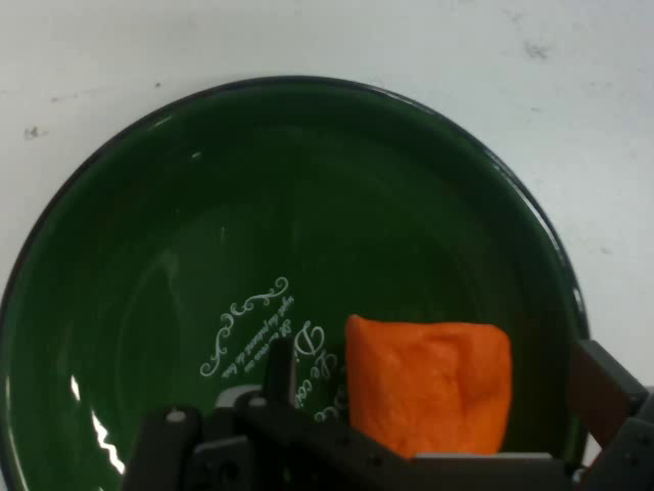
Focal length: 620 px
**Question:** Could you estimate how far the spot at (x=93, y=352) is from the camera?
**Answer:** 26.0 centimeters

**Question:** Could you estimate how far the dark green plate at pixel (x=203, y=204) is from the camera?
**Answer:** 27.3 centimeters

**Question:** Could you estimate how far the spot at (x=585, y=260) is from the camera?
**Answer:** 26.9 centimeters

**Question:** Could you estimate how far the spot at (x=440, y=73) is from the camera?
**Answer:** 29.5 centimeters

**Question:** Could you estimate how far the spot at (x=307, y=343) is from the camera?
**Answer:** 26.3 centimeters

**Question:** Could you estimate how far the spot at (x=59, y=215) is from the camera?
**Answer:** 25.1 centimeters

